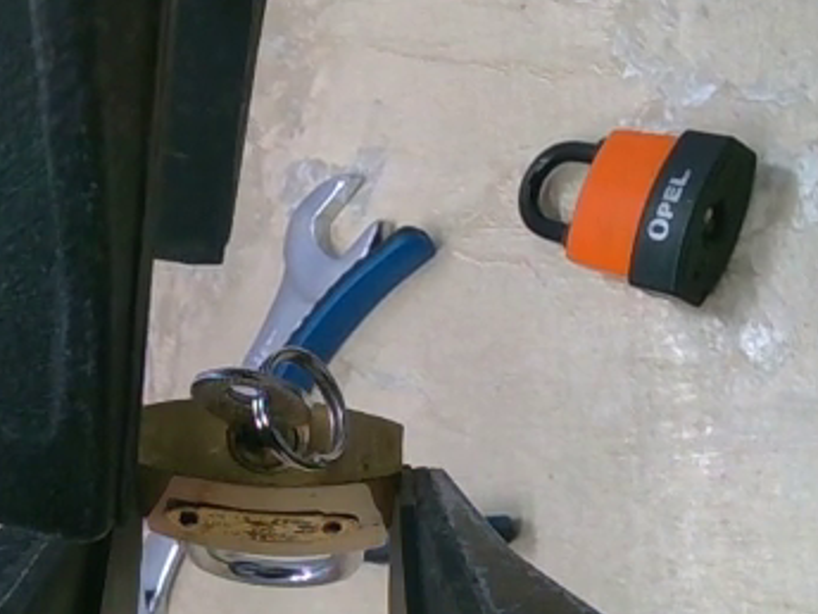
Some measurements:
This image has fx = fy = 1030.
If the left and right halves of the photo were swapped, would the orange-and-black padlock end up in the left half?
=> yes
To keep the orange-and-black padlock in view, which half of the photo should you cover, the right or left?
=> left
